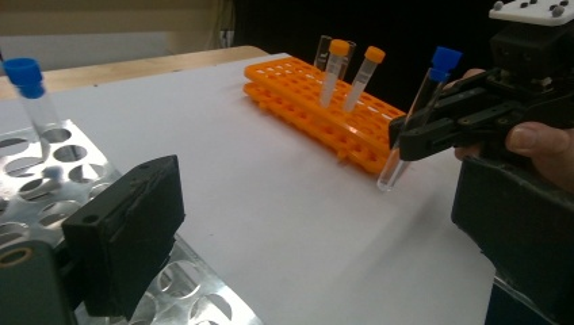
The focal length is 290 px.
### Please compute the straight-line distance between the spot at pixel (92, 56) and the spot at pixel (546, 85). Give it in mm. Leave out the unit.
2078

### Tell me how far into the scene the spot at pixel (546, 85) sits, measured from the camera. Give it in mm. Leave out the unit.
207

### I need to know if the spot at pixel (92, 56) is closer than 700 millimeters to the camera. Reply YES or NO.
NO

